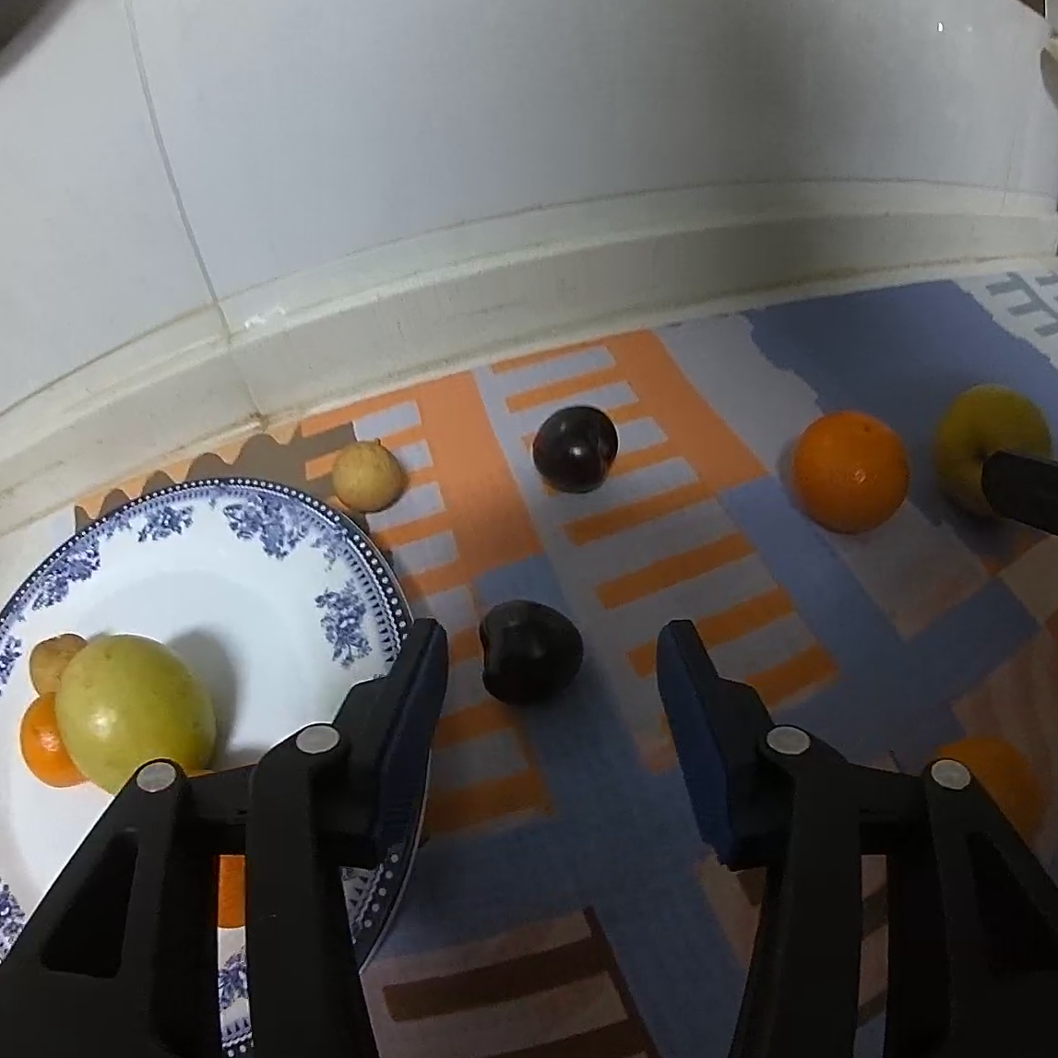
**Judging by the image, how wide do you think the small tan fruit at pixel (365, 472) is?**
I'd estimate 26 mm.

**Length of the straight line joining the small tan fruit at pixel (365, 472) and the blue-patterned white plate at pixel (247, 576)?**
56 mm or so.

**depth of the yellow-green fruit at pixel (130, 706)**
Around 106 mm.

